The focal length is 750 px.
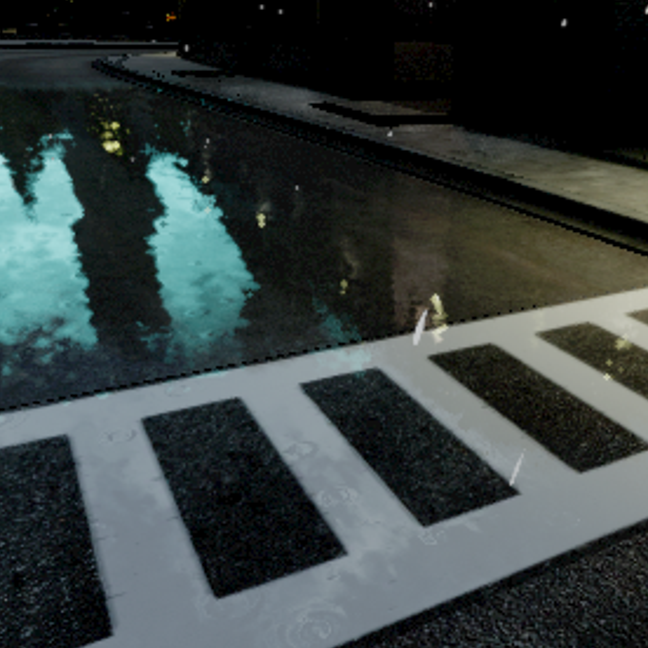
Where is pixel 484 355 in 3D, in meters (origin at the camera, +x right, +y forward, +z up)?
(1.31, 5.89, -0.25)

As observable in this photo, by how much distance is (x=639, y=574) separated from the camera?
11.4 ft

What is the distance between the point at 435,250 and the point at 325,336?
2784 mm

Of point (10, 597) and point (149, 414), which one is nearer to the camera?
point (10, 597)

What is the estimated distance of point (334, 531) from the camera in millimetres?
3988

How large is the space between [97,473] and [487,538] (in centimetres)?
226

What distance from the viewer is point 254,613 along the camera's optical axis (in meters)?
3.50

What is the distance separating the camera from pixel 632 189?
1049 cm

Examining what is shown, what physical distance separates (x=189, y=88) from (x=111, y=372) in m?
20.6

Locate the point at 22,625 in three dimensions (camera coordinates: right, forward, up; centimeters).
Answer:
(-123, 358, -127)

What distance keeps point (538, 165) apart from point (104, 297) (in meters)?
7.85

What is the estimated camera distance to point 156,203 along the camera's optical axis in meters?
11.0

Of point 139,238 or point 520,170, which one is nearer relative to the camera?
point 139,238

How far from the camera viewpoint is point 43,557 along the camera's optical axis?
13.1 ft

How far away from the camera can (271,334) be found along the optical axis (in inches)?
254

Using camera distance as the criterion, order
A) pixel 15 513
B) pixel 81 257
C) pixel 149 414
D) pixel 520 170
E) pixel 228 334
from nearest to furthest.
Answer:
pixel 15 513
pixel 149 414
pixel 228 334
pixel 81 257
pixel 520 170

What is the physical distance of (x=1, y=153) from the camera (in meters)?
14.7

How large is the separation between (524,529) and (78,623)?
2.10 metres

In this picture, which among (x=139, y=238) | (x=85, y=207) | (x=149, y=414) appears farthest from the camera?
(x=85, y=207)

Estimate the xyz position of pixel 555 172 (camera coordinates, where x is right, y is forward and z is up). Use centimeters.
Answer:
(380, 1170, 249)

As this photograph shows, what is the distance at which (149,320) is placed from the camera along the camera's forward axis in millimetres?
6829

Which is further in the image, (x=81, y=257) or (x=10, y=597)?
(x=81, y=257)

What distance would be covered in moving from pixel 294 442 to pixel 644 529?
7.06 feet
